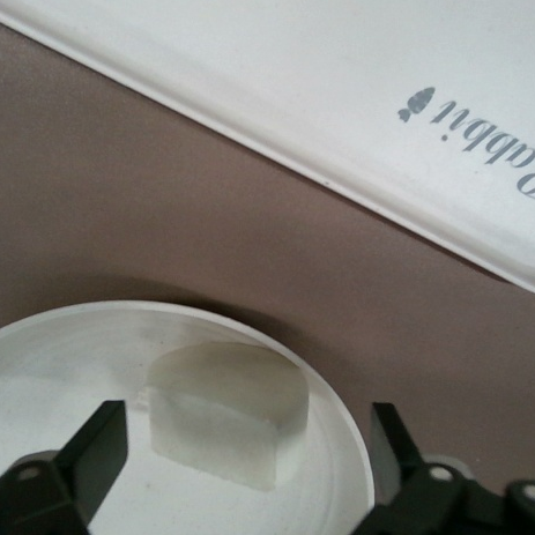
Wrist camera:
Taken left-right from the claw, the plate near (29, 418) is located 3.6 inches to the left.
Measured at the fingertips, my distance to the pale bun is 0.6 inches.
The approach depth from the fingertips to the plate is about 0.8 inches.
